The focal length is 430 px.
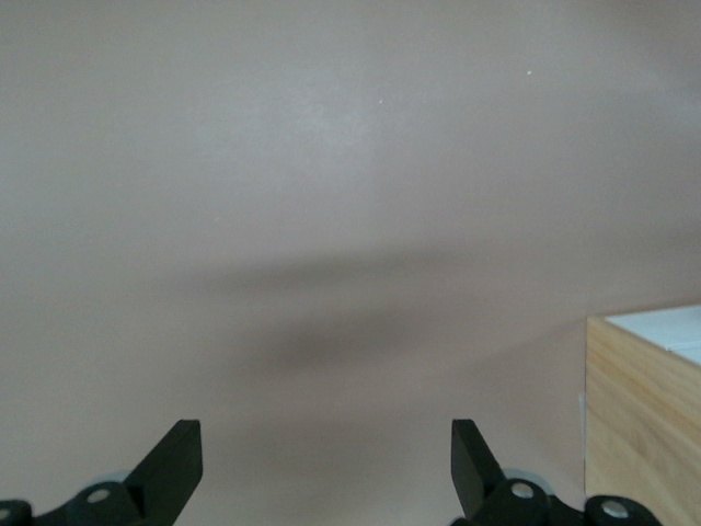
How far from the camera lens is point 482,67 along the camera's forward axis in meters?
0.450

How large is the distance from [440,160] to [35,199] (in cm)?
43.4

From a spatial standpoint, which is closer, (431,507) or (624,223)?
(624,223)

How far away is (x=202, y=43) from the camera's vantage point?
16.75 inches

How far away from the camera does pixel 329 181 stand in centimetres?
46.2

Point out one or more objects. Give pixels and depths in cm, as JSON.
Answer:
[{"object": "cabinet", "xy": [641, 423], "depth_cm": 44.9}]

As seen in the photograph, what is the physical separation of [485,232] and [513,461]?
0.306 metres

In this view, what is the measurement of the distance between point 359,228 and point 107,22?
324mm

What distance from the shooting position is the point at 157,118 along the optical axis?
436 mm

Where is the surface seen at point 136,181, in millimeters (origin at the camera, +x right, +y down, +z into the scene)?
(-230, -91, 447)

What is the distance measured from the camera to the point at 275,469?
1.729 feet

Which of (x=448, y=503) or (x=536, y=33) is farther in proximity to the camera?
(x=448, y=503)

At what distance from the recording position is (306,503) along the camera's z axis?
54.0cm

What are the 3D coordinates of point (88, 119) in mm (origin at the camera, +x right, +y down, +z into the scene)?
(-273, -152, 432)

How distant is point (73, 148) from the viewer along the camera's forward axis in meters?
0.436

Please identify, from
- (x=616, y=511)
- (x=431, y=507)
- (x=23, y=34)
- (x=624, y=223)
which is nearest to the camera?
(x=616, y=511)

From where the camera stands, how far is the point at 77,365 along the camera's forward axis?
0.482 meters

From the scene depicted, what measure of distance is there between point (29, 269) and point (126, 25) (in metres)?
0.276
